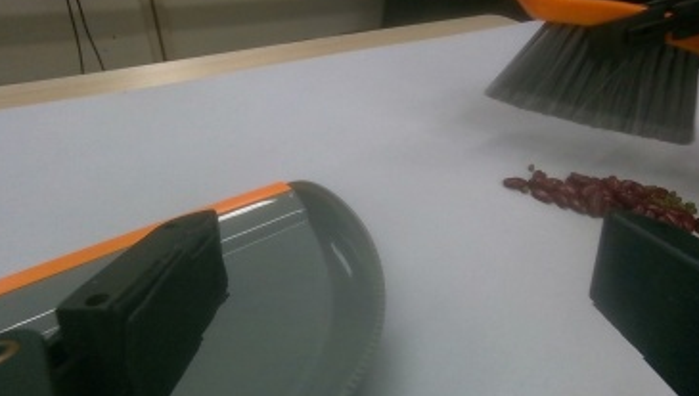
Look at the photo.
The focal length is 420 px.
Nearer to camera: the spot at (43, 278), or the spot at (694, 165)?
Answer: the spot at (43, 278)
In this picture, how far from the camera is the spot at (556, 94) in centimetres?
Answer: about 26.9 cm
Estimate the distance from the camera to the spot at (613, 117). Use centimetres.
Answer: about 25.5 cm
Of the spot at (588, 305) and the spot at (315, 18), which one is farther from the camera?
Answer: the spot at (315, 18)
